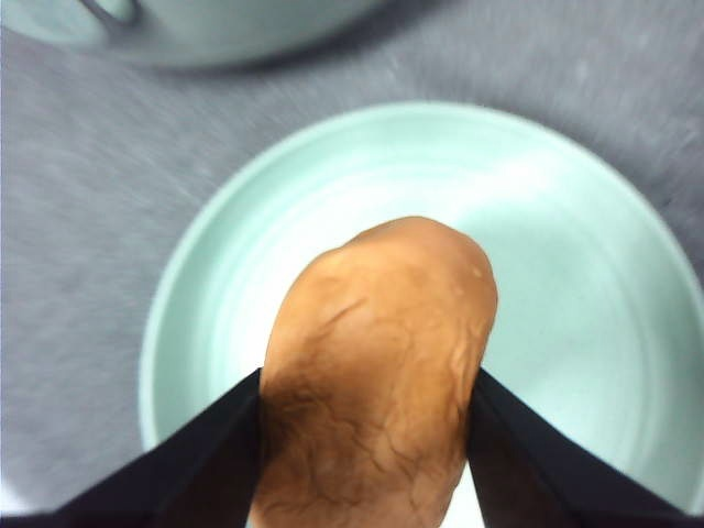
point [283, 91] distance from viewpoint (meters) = 0.221
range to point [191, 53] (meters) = 0.185
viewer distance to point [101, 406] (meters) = 0.214
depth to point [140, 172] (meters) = 0.224
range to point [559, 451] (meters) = 0.084
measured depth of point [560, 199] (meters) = 0.188
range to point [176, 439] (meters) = 0.088
